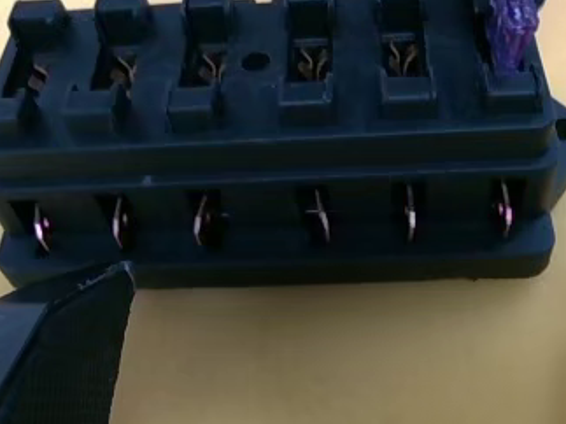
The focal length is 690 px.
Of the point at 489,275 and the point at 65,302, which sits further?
the point at 489,275

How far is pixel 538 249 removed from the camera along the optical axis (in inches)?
4.33

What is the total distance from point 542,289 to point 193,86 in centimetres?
6.8

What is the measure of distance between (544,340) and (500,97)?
0.04 meters

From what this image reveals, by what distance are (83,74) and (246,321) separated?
50mm

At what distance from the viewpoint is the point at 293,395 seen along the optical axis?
110 mm

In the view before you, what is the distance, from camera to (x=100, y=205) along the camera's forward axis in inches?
4.52

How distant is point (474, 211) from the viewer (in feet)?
0.36

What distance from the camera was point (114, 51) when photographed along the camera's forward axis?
0.12m

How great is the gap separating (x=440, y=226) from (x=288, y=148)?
0.098 feet

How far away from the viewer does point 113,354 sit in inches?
3.66

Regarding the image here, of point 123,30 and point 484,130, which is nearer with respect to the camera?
point 484,130

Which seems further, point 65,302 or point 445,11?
point 445,11

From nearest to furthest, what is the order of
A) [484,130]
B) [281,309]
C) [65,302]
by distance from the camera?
[65,302], [484,130], [281,309]

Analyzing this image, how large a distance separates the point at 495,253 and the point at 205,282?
5.0 cm

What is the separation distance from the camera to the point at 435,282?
11.9cm

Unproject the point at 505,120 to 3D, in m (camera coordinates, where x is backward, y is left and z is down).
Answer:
(-0.100, -0.033, -0.014)

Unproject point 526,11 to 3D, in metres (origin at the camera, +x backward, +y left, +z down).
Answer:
(-0.098, -0.035, -0.029)

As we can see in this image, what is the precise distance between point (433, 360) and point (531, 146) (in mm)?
37

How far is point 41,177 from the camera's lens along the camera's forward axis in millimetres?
114

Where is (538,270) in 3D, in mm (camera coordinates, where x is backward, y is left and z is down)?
(-115, -43, 10)

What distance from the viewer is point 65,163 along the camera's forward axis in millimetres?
111

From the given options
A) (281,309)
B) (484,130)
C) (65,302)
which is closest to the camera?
(65,302)
